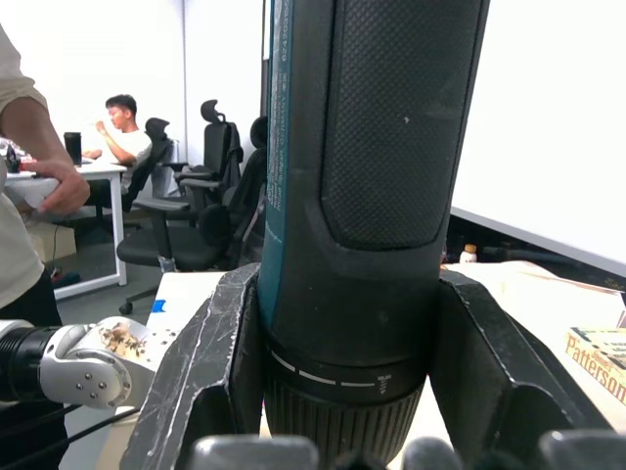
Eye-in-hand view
Prompt: How far does point column 327, row 130 lie from the point of view of this shot? Answer in millimetres. A rough figure will do.
Response: Depth: 61 mm.

Prompt: From the camera, how far is point column 102, row 377? Answer in millimetres. A rough figure will do.
Response: Point column 102, row 377 sits about 265 mm away.

Prompt: Next, the distance between point column 542, row 347 and point column 459, row 348. Answer in millimetres. A rough figure will do.
Response: Roughly 13 mm.

Prompt: Between point column 414, row 278 and point column 40, row 390, which is further from where the shot was taken?
Response: point column 40, row 390

